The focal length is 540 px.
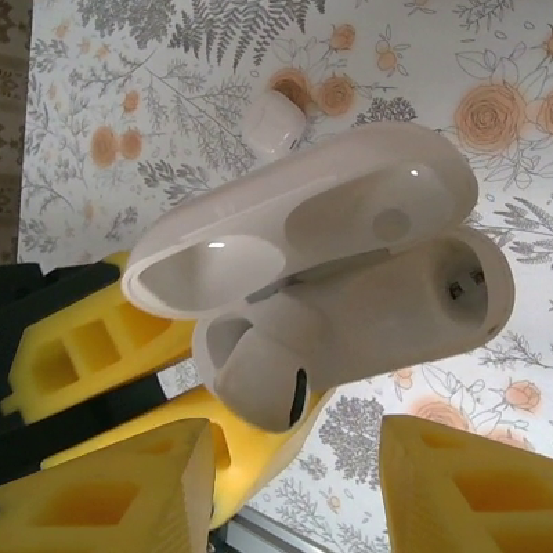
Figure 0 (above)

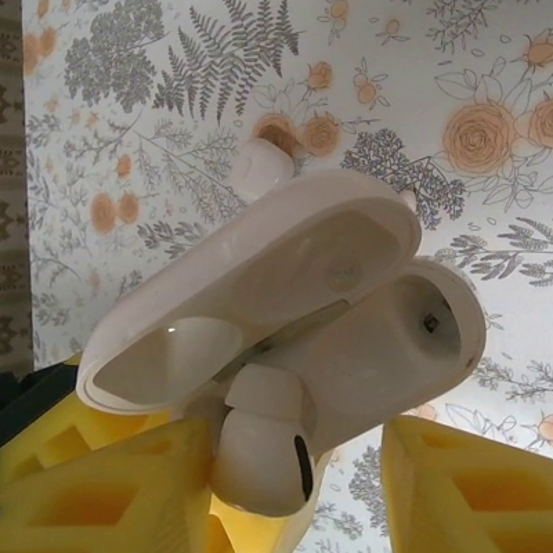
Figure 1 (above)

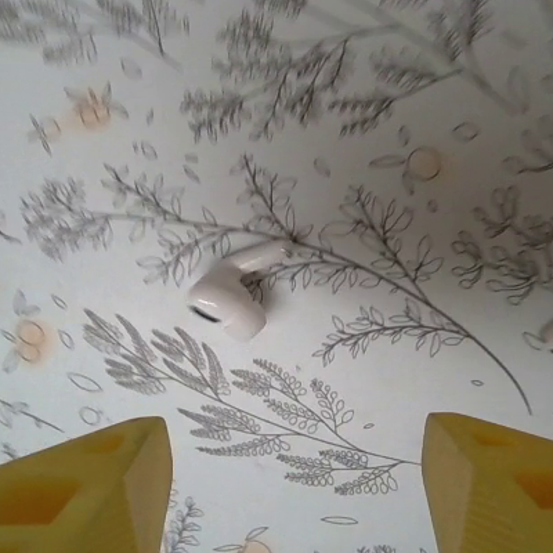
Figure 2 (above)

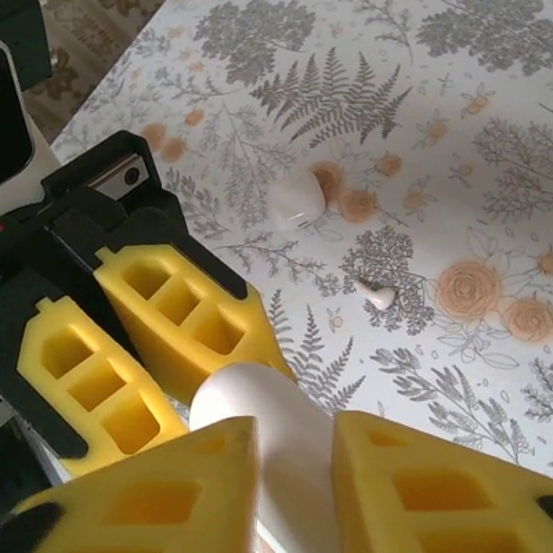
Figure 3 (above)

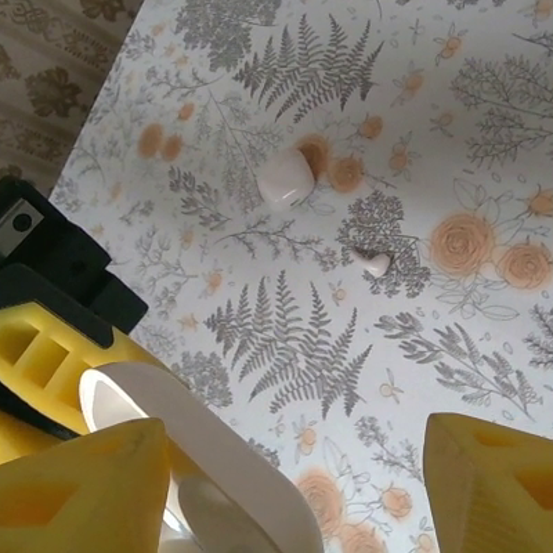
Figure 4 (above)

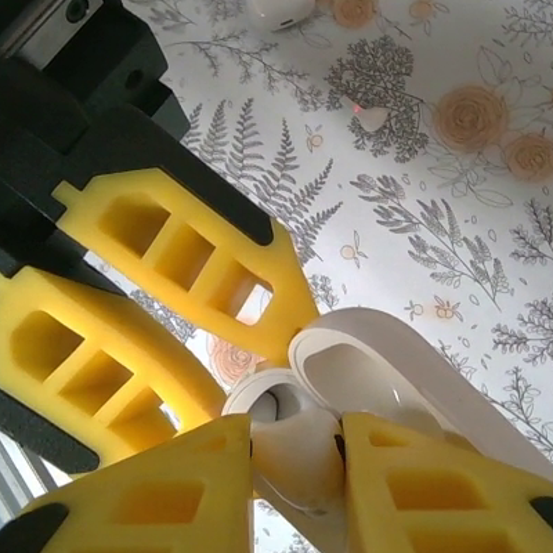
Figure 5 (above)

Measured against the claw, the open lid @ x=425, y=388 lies right.
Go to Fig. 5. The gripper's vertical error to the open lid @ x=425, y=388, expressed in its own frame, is 1.6 cm up.
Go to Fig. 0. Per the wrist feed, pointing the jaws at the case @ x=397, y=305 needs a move up.
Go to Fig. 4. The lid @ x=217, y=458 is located 1.4 cm from the end effector's fingertips.
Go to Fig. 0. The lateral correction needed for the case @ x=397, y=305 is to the right.
